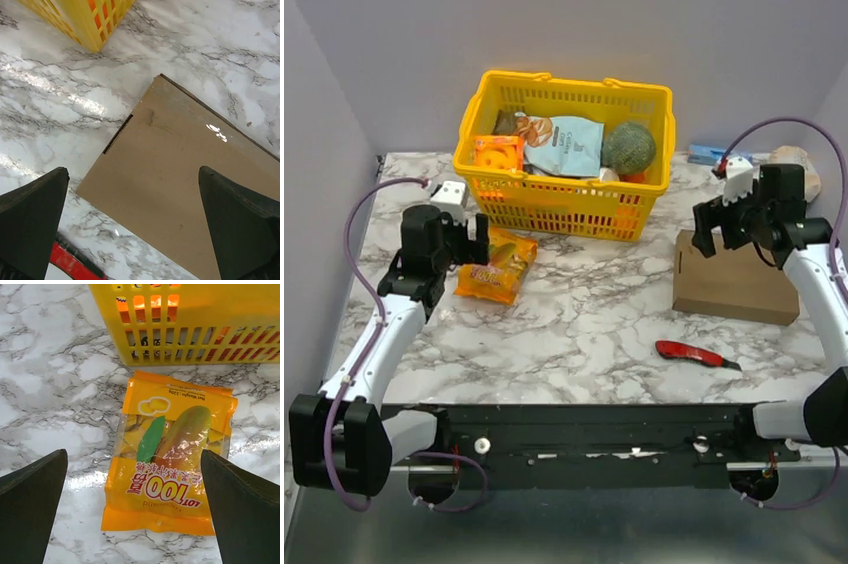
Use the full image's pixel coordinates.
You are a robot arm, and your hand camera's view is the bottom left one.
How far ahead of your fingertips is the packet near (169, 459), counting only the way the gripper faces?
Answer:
Looks like 5.2 centimeters.
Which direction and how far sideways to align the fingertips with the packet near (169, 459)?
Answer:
That's 3.4 centimeters to the right.
